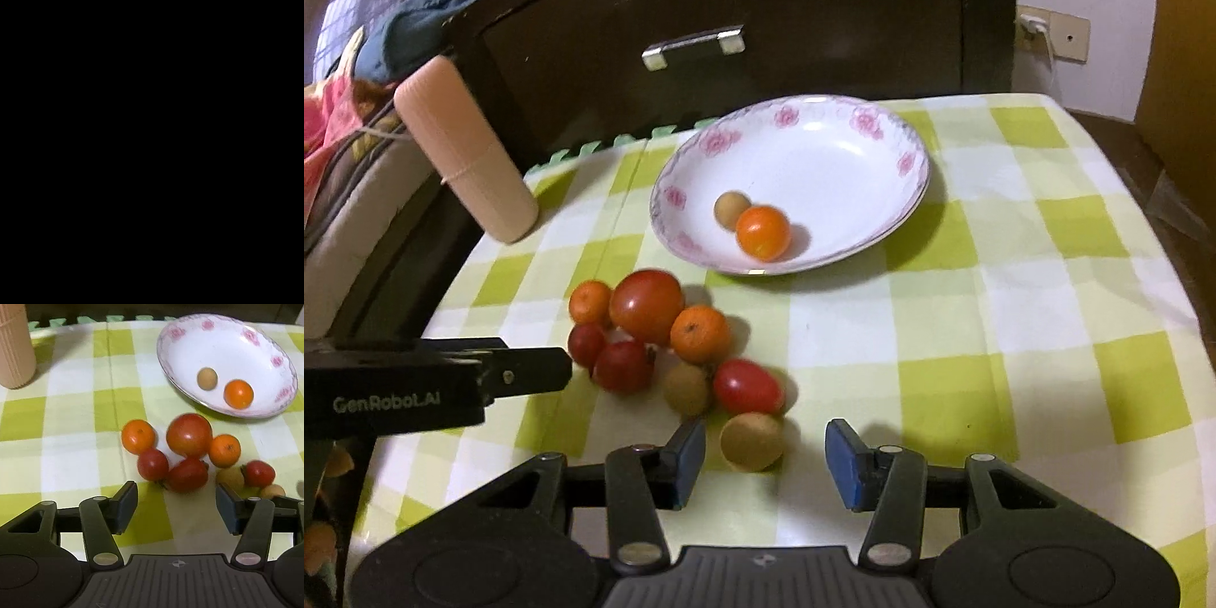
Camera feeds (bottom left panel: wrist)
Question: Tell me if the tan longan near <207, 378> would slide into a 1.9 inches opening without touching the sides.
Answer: Yes

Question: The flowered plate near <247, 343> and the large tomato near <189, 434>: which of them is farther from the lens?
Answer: The flowered plate is farther.

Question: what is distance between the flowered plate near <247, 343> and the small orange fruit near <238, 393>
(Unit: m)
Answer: approx 0.127 metres

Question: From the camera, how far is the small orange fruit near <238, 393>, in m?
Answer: Maybe 0.250 metres.

